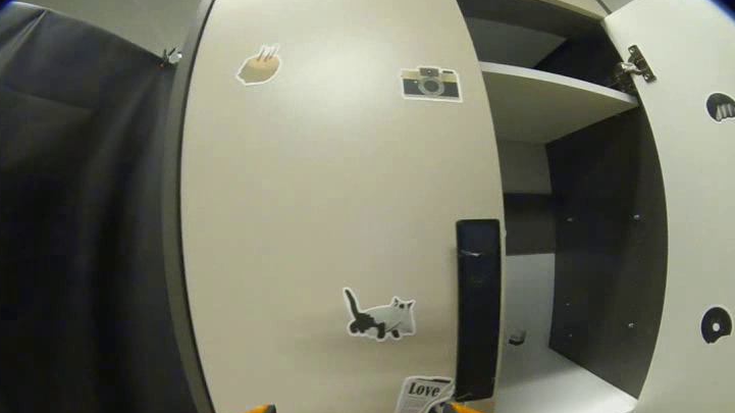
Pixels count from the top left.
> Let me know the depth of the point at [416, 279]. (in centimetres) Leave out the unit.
23.0
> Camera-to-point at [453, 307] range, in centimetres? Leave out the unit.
22.8
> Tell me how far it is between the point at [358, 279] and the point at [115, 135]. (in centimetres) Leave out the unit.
66.4
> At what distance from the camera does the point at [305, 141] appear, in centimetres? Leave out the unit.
24.2
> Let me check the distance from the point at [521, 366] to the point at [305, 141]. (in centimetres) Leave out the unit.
55.0
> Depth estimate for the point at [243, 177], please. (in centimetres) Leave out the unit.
23.7
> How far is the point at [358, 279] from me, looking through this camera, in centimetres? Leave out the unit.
23.0
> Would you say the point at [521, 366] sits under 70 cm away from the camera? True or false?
True.
